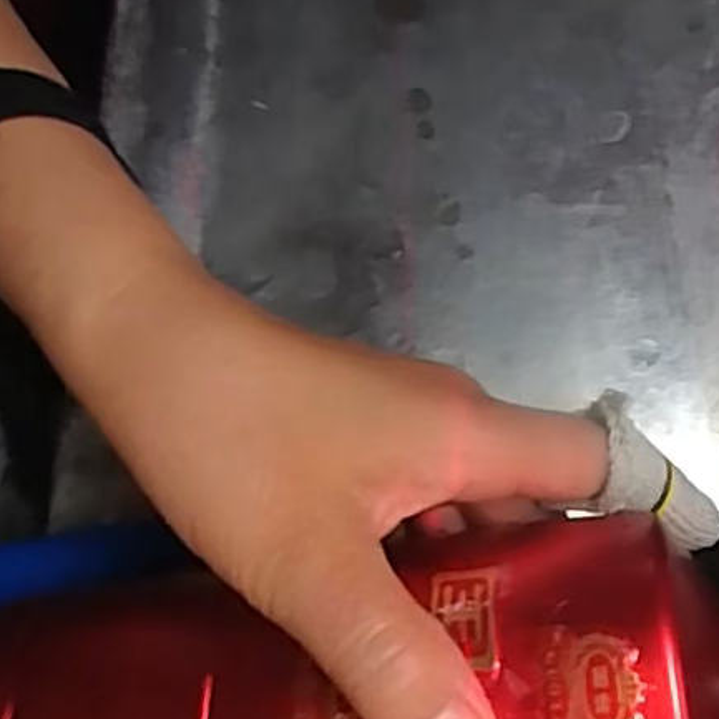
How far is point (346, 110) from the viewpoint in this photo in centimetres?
40.6

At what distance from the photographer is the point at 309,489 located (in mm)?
209

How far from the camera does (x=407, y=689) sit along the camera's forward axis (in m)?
0.19

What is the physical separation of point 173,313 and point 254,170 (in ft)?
0.61

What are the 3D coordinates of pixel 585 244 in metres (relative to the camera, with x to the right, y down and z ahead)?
(0.095, -0.048, 0.378)

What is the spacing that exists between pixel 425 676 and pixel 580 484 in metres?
0.07

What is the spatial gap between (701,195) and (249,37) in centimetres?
21.4

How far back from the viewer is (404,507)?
0.22 metres

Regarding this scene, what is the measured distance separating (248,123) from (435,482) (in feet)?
0.77

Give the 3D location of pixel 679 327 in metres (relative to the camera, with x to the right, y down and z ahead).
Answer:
(0.131, -0.013, 0.364)

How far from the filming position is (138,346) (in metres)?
0.22

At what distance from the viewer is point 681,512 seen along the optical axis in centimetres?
24.6

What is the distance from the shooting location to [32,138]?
0.26m

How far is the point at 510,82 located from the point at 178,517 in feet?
0.88

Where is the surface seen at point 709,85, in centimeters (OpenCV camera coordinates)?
(16.1, -12.6, 39.8)

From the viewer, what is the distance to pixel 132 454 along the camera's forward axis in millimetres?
215

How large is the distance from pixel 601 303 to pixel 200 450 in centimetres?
21.0

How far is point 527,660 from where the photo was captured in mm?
201
